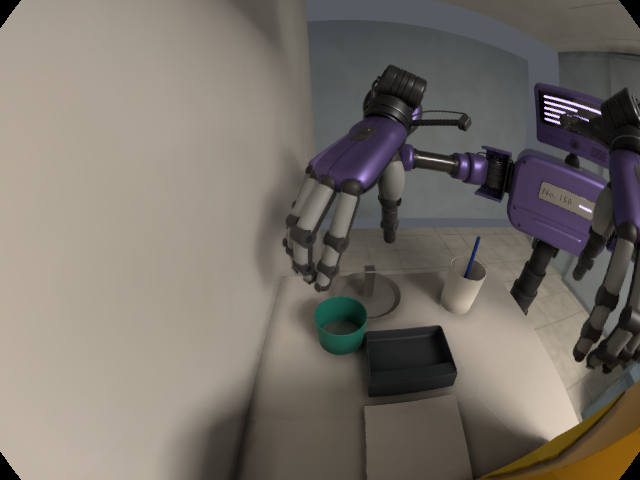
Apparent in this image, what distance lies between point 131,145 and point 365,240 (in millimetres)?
2661

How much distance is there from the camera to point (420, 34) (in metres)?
1.845

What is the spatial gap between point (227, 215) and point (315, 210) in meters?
0.145

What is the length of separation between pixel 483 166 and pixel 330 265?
816 mm

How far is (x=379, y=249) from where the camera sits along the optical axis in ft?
8.280

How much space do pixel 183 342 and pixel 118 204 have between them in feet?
0.535

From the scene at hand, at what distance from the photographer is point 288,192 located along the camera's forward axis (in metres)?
0.827

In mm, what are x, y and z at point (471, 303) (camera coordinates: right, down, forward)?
(391, 164, 493)

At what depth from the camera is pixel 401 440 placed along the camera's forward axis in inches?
10.53

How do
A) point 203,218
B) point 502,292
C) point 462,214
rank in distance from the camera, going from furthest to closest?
point 462,214
point 502,292
point 203,218

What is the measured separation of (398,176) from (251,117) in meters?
0.326

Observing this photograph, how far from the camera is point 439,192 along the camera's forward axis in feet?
9.605

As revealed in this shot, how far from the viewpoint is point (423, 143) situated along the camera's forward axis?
8.544 feet

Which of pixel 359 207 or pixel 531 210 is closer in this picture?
pixel 531 210

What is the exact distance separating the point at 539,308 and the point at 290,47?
2.795 m

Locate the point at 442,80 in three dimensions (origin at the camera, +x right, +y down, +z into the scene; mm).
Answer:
(1543, -2008, 2135)

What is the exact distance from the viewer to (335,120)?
255.0 cm

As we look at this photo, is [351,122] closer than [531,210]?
No

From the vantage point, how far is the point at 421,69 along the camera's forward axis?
2103 mm

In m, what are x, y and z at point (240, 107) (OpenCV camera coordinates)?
(-0.150, -0.250, 0.369)

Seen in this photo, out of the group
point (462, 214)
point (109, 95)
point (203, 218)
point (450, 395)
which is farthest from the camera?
point (462, 214)

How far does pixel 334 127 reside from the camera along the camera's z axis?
8.517ft
